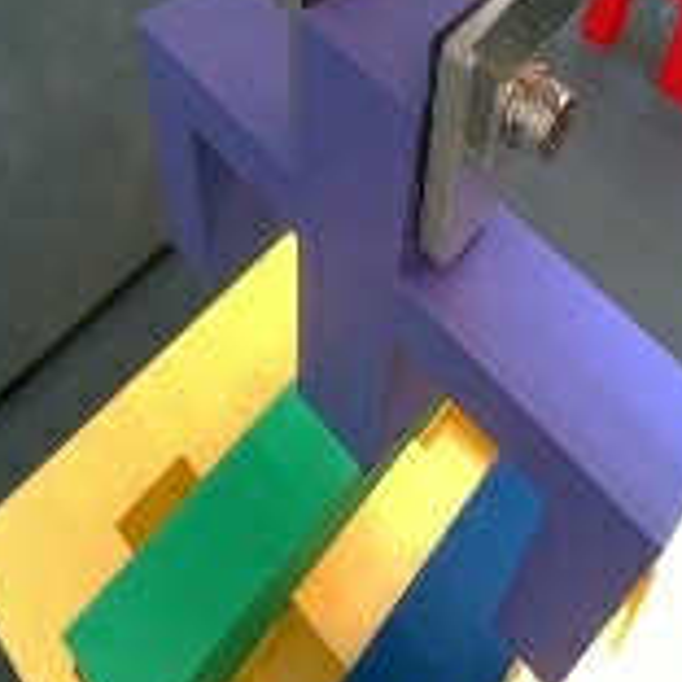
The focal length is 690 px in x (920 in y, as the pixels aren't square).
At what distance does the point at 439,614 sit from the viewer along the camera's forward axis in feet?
0.738

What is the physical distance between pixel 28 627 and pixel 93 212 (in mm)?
174

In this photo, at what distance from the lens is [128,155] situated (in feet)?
1.217

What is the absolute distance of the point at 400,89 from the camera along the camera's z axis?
0.121 meters

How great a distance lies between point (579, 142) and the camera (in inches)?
17.84

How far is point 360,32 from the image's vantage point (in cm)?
12.8

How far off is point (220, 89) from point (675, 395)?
117 millimetres

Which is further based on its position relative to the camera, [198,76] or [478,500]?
[478,500]

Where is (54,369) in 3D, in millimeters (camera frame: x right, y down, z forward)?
(-149, 11, 357)

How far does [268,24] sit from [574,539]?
123 millimetres

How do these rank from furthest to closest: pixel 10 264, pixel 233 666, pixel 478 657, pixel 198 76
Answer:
pixel 10 264 → pixel 233 666 → pixel 478 657 → pixel 198 76

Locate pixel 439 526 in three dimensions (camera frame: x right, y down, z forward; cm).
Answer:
(3.8, 5.3, 26.6)

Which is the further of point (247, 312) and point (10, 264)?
point (10, 264)

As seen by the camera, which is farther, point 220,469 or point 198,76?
point 220,469

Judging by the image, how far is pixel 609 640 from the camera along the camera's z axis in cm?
26.7

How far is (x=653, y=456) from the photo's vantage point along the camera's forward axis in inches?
5.10

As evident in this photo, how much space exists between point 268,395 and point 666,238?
0.271 meters

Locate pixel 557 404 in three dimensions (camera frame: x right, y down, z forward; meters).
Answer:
(0.042, 0.009, 0.134)

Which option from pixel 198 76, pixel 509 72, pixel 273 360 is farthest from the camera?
pixel 273 360

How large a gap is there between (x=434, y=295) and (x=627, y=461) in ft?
0.146

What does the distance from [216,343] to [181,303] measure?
3.39 inches

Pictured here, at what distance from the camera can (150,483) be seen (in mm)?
271

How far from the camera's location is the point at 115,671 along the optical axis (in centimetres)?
21.3
